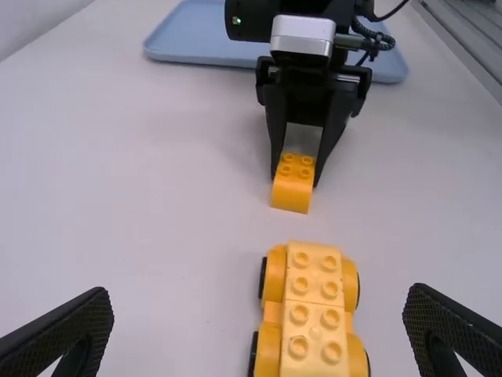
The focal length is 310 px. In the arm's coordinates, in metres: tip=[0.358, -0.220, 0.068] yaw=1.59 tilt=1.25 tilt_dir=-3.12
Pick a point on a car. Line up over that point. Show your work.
Car: at (314, 314)
Where the gripper would land: (259, 373)
Offset right in the picture ≈ 0.028 m
Offset up in the picture ≈ 0.024 m
Picture right, in the arm's axes = (cos(yaw), sin(yaw)) = (cos(1.59), sin(1.59)) = (-0.019, 1.000)
Picture up, in the arm's axes = (-sin(yaw), cos(yaw)) = (-1.000, -0.019)
Move = offset right × picture right + offset up × picture up = 0.028 × (-0.019, 1.000) + 0.024 × (-1.000, -0.019) = (-0.025, 0.028) m
New position = tip + move = (0.358, -0.220) + (-0.025, 0.028) = (0.333, -0.192) m
Distance to move = √((-0.025)² + 0.028²) = 0.038 m
Lined up before the move (within 0.02 m)? 0.038 ≥ 0.02, so no
